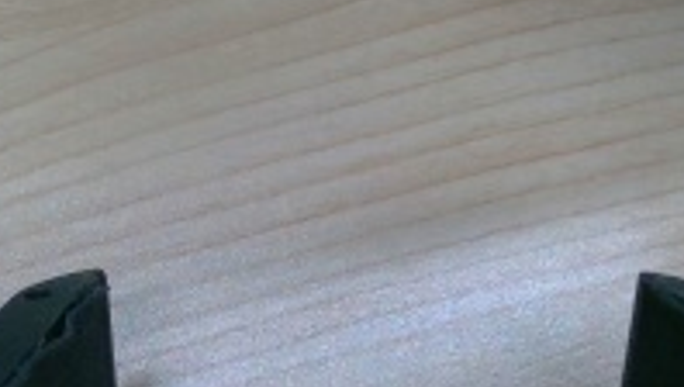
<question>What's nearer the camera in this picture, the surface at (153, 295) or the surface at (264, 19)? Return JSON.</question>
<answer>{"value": "surface at (153, 295)"}</answer>
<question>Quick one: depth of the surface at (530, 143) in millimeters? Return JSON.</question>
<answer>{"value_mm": 134}</answer>
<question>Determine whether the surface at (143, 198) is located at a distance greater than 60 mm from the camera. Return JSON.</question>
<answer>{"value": true}</answer>
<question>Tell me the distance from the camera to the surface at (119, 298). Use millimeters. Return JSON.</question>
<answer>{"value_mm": 112}</answer>
